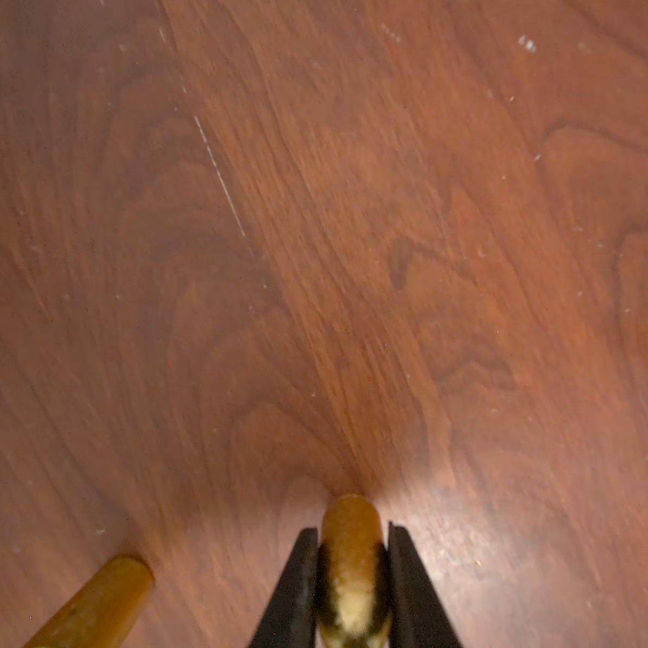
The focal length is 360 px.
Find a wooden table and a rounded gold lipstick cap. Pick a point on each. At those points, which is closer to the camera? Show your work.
Wooden table: pixel (351, 224), depth ≈ 11.7 cm
Rounded gold lipstick cap: pixel (352, 566), depth ≈ 7.7 cm
Comparison: 7.7 < 11.7
Closer: rounded gold lipstick cap
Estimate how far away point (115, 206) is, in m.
0.11
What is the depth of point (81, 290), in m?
0.11
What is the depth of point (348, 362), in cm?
11.8
